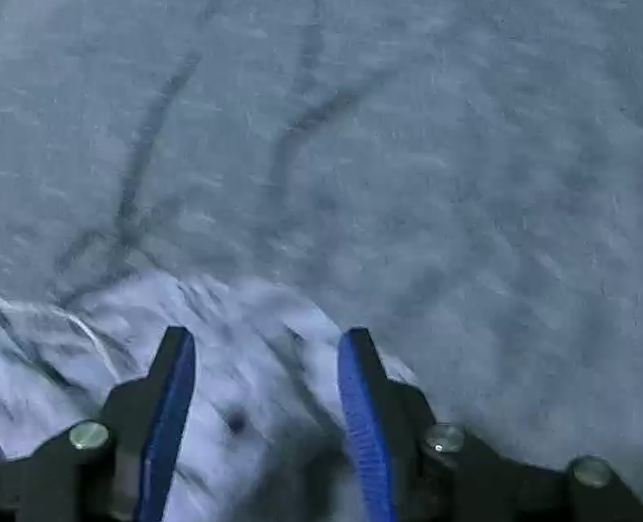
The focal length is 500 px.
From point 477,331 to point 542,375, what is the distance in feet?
0.116

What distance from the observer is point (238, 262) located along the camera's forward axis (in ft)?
0.876

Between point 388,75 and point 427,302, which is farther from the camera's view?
point 388,75

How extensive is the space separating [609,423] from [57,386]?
0.237 m

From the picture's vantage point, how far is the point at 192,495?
17.1 centimetres

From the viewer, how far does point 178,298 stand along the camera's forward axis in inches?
9.63

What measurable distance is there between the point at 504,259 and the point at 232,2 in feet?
1.073

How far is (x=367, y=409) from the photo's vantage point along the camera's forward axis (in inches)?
3.73

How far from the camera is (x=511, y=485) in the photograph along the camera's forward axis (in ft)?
0.240

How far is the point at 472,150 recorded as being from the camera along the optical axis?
0.256 meters

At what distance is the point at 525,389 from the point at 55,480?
180mm

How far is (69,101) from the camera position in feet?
1.291

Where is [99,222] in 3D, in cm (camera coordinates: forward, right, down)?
(31.1, -14.7, -2.4)

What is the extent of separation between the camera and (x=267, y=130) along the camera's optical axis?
304mm

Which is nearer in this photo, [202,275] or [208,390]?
[208,390]

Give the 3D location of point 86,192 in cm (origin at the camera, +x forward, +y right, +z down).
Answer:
(32.8, -16.7, -4.7)

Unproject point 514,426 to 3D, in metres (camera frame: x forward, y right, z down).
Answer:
(0.187, 0.079, 0.068)

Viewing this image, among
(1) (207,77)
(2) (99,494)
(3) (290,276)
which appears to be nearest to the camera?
(2) (99,494)

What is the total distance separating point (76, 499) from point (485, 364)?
177mm

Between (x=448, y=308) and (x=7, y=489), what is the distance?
0.628 feet

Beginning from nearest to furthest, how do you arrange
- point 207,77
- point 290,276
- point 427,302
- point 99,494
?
point 99,494 < point 427,302 < point 290,276 < point 207,77

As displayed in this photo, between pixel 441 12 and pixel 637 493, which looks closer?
pixel 637 493

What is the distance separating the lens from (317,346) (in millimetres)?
207
